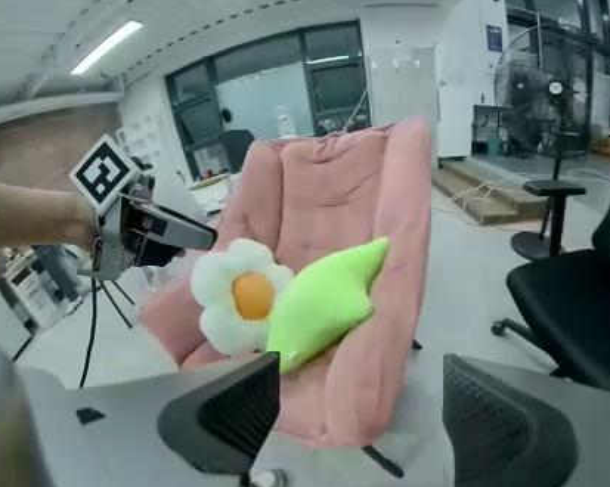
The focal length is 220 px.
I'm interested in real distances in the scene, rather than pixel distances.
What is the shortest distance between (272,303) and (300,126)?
3737 mm

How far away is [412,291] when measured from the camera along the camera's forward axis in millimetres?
351

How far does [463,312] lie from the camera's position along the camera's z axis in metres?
0.853

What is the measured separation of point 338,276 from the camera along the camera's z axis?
0.422 metres

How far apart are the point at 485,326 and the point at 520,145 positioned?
12.245 feet

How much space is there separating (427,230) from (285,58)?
162.12 inches

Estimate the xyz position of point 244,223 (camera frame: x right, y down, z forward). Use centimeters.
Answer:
(-19.4, -6.4, 73.1)

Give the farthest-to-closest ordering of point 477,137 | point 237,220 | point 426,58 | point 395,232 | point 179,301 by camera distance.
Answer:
point 477,137
point 426,58
point 237,220
point 179,301
point 395,232

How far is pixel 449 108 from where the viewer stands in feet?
7.792

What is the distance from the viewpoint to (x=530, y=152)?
7.599 ft

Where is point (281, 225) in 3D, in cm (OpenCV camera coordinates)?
(-8.1, -6.3, 77.6)

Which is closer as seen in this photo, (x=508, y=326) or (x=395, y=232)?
(x=395, y=232)

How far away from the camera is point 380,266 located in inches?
17.07

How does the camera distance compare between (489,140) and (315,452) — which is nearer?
(315,452)

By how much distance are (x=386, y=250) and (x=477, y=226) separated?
158.9cm

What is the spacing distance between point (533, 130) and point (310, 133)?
3.815 metres

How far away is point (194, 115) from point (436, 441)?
5279mm

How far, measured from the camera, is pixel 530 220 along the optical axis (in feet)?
4.177

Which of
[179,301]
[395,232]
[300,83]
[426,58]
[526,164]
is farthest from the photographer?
[300,83]

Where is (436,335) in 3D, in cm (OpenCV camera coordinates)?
(54.9, 40.4, 80.1)

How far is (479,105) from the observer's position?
2.306 m

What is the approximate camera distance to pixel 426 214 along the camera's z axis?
0.413m

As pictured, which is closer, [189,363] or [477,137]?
[189,363]
